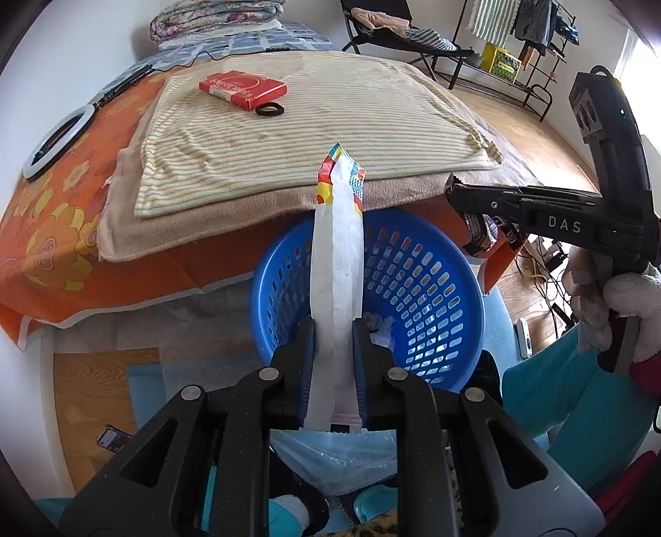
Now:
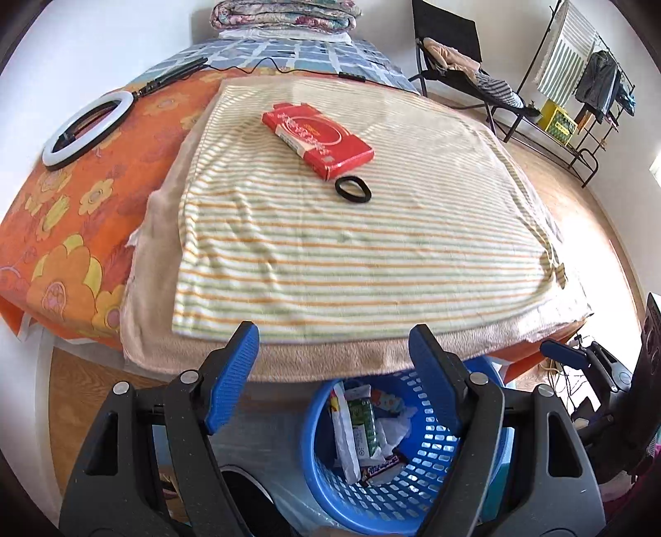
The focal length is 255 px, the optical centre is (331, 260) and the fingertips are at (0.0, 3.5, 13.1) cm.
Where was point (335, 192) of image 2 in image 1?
[256, 114]
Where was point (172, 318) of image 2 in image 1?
[135, 206]
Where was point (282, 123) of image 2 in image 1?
[213, 84]
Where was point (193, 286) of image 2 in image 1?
[151, 186]
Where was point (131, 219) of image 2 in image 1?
[105, 175]
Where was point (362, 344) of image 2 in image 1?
[279, 191]
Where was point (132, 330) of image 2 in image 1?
[106, 234]
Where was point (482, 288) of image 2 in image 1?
[396, 153]
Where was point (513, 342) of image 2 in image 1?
[441, 191]
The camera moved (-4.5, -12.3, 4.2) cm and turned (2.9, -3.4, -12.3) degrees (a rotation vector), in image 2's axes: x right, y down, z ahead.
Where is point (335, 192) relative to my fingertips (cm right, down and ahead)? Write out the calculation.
Same point in image 1: (256, 114)
Lens distortion: too large to triangulate
Estimated depth ≈ 26.2 cm
Right of the camera ≈ 0.4 cm
Down from the camera ≈ -7.2 cm
Offset = (right, down, depth) - fingertips = (0.4, -7.2, 26.2) - (0.0, 3.5, 13.1) = (0.4, -10.7, 13.1) cm
Would the fingertips close on that exact spot? no
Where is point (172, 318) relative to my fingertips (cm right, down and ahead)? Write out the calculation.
Same point in image 1: (135, 206)
Lens distortion: too large to triangulate
Estimated depth ≈ 15.9 cm
Right of the camera ≈ -11.7 cm
Down from the camera ≈ 4.3 cm
Offset = (right, down, depth) - fingertips = (-11.7, 4.3, 15.9) - (0.0, 3.5, 13.1) = (-11.7, 0.8, 2.8) cm
Would the fingertips close on that exact spot? no
